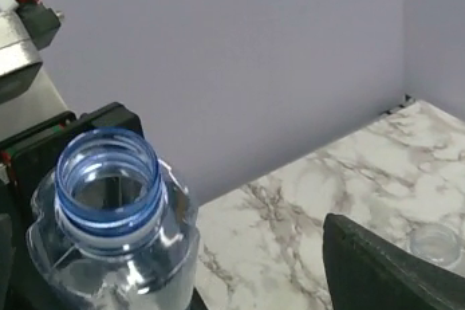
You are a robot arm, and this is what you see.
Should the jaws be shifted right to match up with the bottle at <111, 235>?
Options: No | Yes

No

